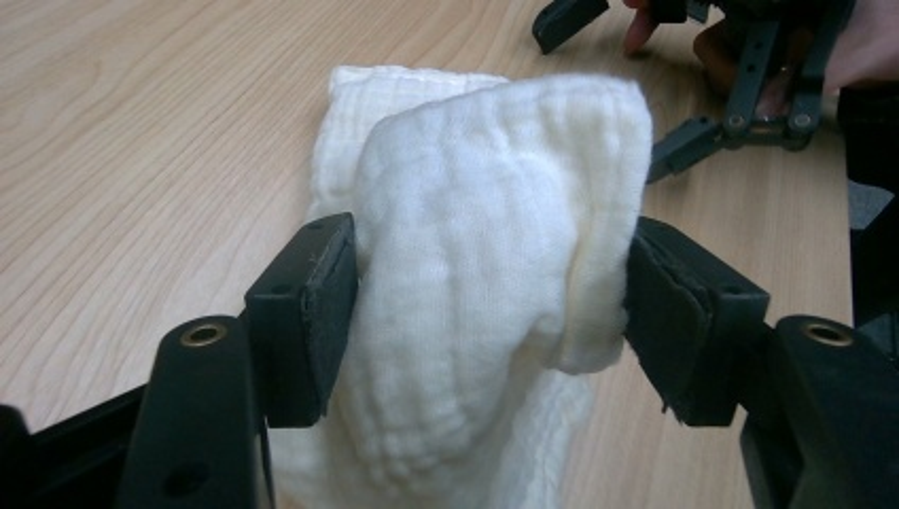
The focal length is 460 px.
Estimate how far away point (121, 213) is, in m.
0.167
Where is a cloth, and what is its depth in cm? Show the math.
Pixel: (484, 168)
Edge pixels: (361, 277), (623, 316)
Size in the image = √((623 - 361)² + (316 - 277)²) = 265 px
Real size ≈ 5.3 cm
Distance from the camera = focal length × real size / size in the image = 460 × 5.3 / 265 = 9.2 cm
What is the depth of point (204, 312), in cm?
15.6
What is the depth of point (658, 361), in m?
0.081
